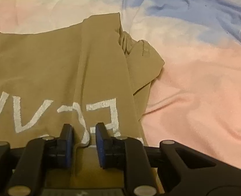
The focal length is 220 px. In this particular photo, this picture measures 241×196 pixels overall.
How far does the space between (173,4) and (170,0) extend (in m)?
0.016

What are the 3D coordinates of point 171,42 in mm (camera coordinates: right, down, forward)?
(66, -68, 264)

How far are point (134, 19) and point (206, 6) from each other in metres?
0.133

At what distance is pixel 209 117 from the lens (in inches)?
7.37

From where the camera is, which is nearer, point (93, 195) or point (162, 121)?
point (93, 195)

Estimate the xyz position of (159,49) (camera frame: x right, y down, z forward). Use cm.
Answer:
(4.9, -5.7, 25.7)

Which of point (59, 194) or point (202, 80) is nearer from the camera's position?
point (59, 194)

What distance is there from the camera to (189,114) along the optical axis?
0.628 feet

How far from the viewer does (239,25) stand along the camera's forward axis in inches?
11.17

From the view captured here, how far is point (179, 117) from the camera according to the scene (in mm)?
191

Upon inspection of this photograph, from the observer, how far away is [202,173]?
6.9cm

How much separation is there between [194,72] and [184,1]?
0.171m

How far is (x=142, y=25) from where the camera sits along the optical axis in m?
0.293

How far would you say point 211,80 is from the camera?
0.217m

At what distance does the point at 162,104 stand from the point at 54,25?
0.221 metres

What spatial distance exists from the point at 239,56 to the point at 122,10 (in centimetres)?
19.2

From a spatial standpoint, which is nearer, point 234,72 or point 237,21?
point 234,72

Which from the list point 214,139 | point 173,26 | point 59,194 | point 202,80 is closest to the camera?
point 59,194

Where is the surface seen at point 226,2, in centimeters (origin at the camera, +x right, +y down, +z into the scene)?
(19.9, -16.4, 32.9)

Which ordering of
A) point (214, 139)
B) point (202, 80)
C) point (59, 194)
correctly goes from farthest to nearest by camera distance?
point (202, 80) > point (214, 139) > point (59, 194)

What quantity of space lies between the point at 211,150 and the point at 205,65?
0.105m

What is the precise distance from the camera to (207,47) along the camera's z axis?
253 mm

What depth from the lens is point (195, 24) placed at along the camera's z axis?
286mm
